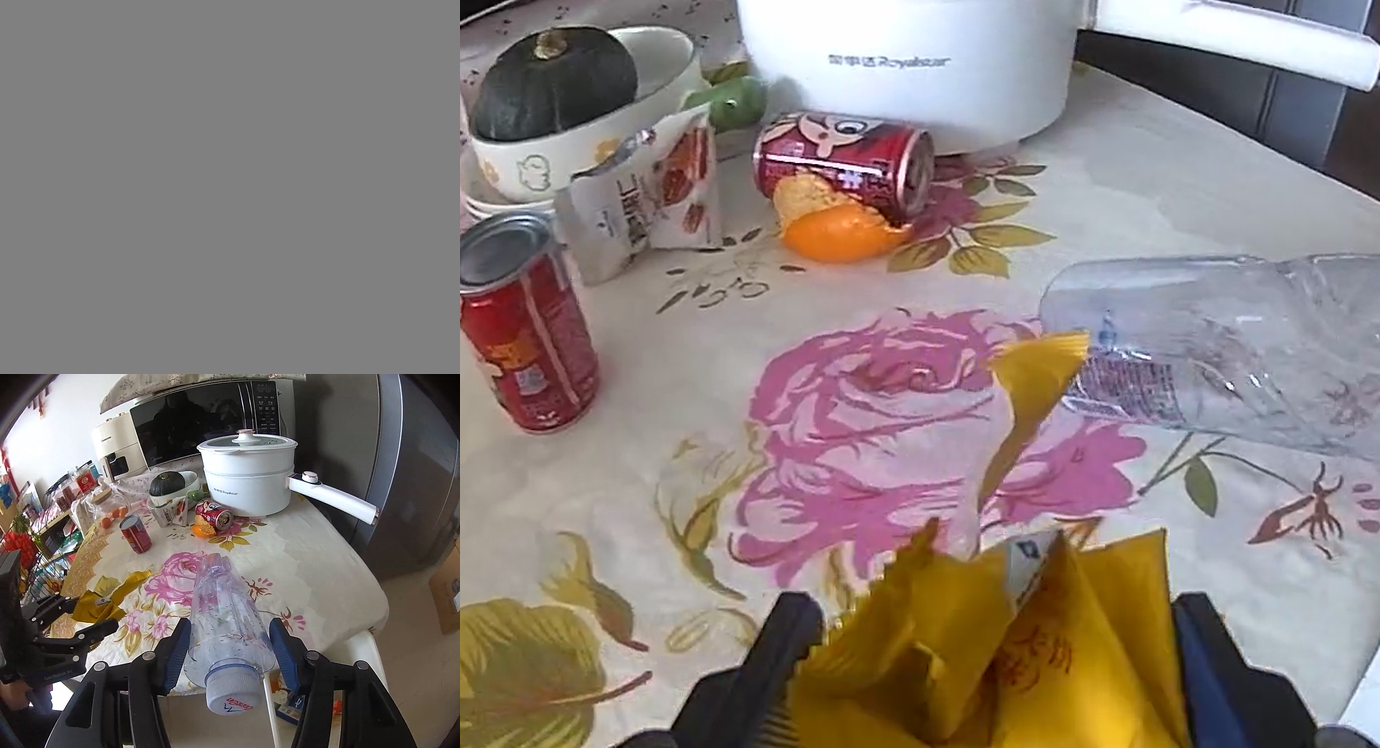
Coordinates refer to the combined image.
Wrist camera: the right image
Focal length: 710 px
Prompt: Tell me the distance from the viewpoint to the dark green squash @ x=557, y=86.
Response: About 33.2cm from the camera.

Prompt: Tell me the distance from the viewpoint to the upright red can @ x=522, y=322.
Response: About 24.3cm from the camera.

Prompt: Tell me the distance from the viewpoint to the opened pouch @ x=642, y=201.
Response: About 33.6cm from the camera.

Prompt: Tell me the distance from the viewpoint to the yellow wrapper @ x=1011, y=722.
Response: About 9.4cm from the camera.

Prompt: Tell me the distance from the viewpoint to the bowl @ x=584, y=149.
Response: About 33.8cm from the camera.

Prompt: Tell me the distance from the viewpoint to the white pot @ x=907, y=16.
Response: About 34.0cm from the camera.

